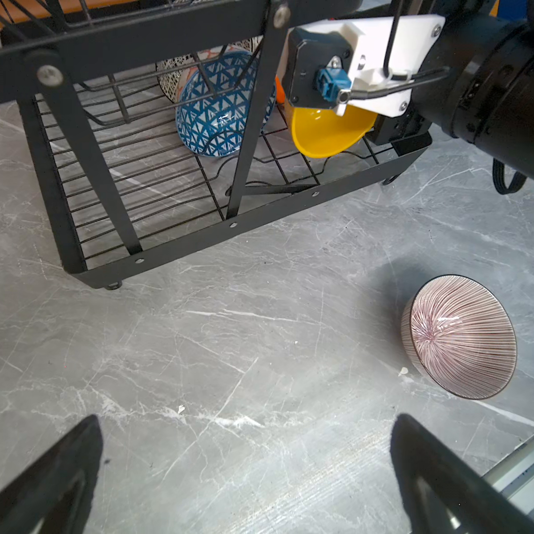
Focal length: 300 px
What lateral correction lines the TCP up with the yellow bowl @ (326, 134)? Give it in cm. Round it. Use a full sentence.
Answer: The left-right offset of the yellow bowl @ (326, 134) with respect to the end effector is 8 centimetres to the right.
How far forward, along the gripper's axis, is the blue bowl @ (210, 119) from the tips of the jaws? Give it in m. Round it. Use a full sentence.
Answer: In the pointing direction, the distance still to close between the jaws and the blue bowl @ (210, 119) is 0.34 metres.
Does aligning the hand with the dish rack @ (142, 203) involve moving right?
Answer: No.
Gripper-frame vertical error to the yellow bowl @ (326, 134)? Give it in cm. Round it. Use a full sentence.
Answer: The gripper's vertical error to the yellow bowl @ (326, 134), expressed in its own frame, is 6 centimetres up.
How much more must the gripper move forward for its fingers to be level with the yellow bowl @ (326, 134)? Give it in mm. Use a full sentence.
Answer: Only counting the approach direction, the yellow bowl @ (326, 134) is forward of the fingertip plane by 265 millimetres.
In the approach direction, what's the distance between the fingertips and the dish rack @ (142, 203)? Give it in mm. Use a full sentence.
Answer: To be level with the dish rack @ (142, 203), the gripper must still advance 282 millimetres.
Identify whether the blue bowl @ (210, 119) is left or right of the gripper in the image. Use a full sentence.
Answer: Relative to the gripper, the blue bowl @ (210, 119) is on the left.
